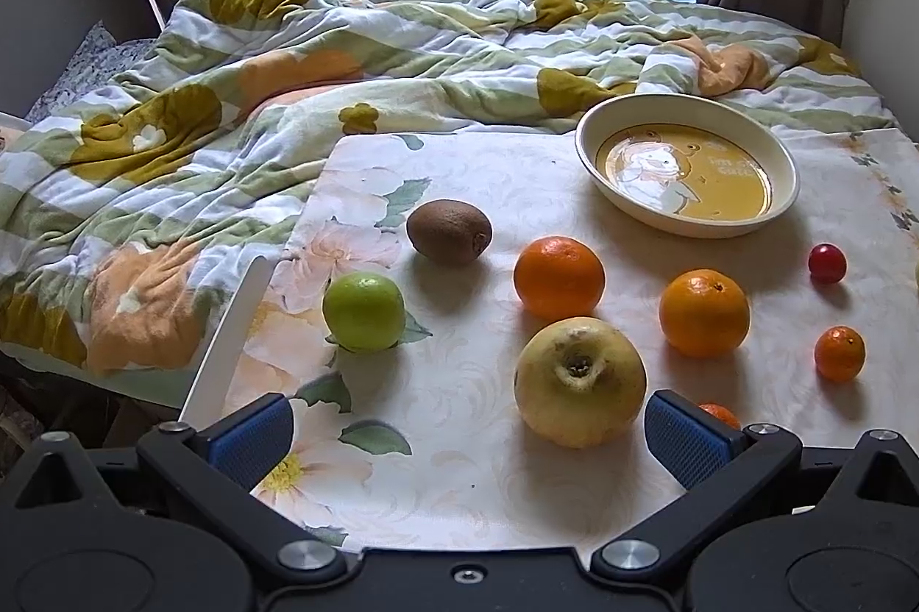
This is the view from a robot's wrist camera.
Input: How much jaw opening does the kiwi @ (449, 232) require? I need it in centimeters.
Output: roughly 5.6 centimeters
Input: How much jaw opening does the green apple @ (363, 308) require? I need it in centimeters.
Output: roughly 5.0 centimeters
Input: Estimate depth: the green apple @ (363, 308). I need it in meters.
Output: roughly 0.322 meters
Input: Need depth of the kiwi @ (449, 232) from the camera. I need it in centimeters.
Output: roughly 37.1 centimeters
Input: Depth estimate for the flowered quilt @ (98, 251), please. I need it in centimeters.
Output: roughly 72.1 centimeters
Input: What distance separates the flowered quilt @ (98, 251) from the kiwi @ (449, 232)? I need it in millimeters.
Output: roughly 668 millimeters
